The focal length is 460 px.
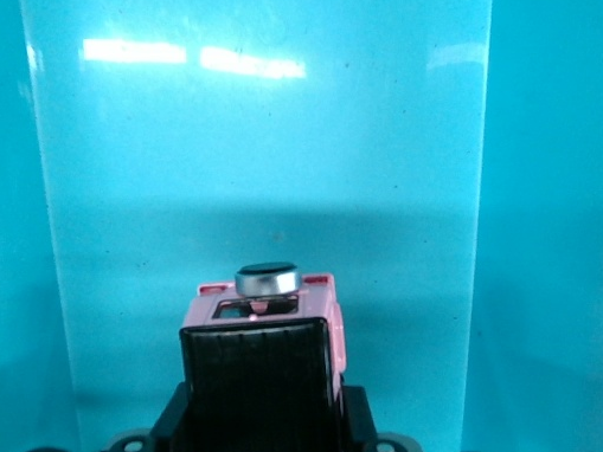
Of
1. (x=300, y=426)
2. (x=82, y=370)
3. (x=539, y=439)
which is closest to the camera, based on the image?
(x=300, y=426)

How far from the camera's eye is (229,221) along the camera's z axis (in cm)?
23.0

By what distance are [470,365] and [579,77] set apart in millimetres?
162

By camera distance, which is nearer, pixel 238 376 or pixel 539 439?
pixel 238 376

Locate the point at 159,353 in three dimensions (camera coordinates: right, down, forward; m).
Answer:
(-0.074, 0.066, 0.236)

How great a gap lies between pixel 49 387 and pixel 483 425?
0.736 ft

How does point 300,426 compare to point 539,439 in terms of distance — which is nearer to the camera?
point 300,426

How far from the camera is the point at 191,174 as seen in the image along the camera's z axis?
224 mm

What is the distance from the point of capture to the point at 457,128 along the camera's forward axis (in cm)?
23.7

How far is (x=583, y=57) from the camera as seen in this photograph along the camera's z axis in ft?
0.550

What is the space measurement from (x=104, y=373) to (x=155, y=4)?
181 mm

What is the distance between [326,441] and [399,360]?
0.449 feet

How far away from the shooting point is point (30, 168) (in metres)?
0.202

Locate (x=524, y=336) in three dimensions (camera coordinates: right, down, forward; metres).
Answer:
(0.104, 0.052, 0.210)

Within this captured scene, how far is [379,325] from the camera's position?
25.0 cm

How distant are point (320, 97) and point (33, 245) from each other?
14.8 cm

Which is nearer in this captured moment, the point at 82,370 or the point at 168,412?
the point at 168,412

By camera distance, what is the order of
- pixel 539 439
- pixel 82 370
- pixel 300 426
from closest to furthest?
pixel 300 426
pixel 539 439
pixel 82 370

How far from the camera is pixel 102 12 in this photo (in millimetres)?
206

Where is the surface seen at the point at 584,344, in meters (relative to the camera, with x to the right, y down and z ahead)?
(0.109, 0.046, 0.173)

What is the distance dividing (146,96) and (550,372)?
21.9 centimetres

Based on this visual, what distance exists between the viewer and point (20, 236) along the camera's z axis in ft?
0.631

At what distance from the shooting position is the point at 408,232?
0.243m
